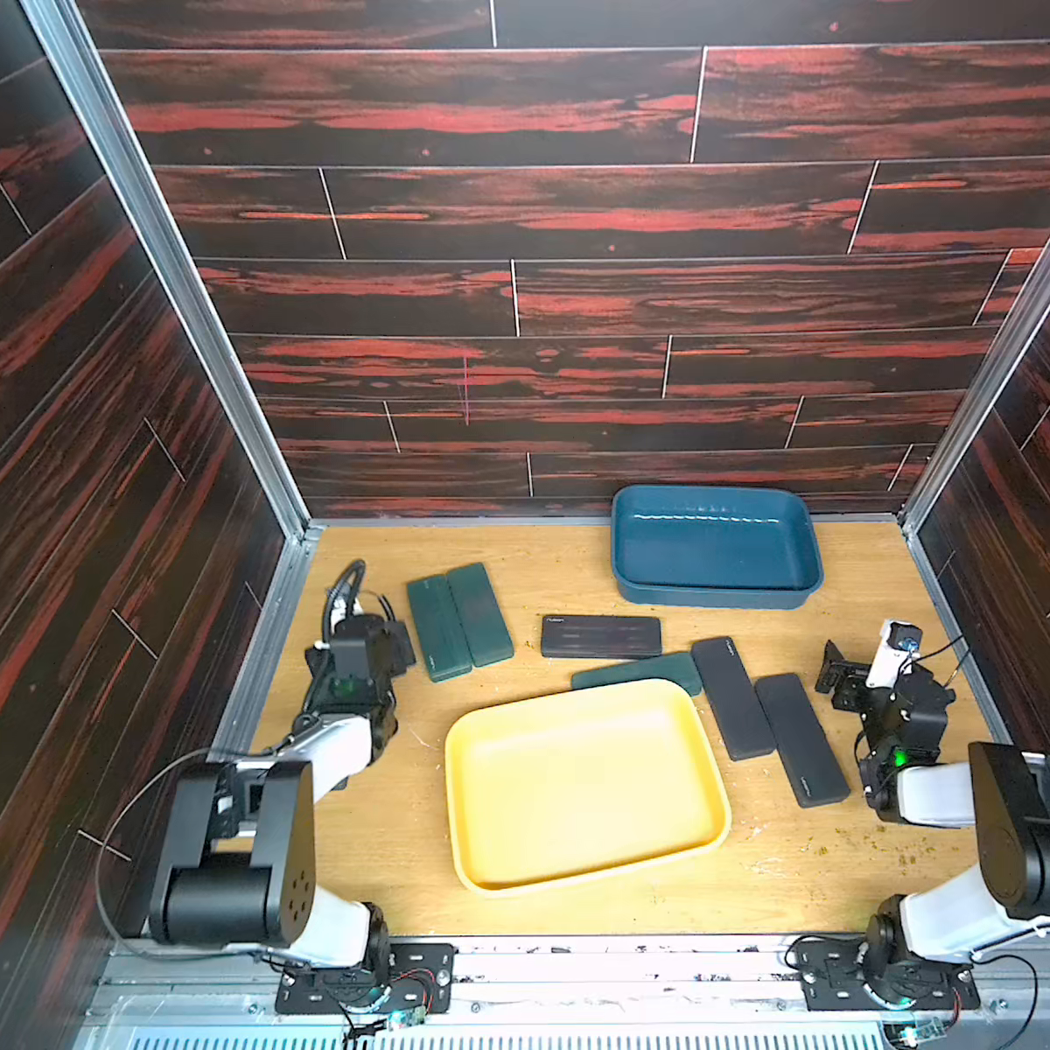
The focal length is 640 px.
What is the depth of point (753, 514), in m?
1.22
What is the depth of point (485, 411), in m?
1.06
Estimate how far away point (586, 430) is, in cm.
109.6
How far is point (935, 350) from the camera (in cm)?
97.7
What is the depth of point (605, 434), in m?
1.09
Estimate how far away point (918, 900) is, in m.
0.64
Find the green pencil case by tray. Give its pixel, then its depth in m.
(681, 666), 1.029 m
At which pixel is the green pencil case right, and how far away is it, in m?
(487, 641), 1.049 m
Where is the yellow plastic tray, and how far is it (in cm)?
(577, 786), 88.7 cm
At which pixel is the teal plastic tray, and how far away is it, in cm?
(729, 549), 116.6 cm
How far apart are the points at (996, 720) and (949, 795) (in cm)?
51.7
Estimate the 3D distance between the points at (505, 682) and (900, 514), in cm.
83.6
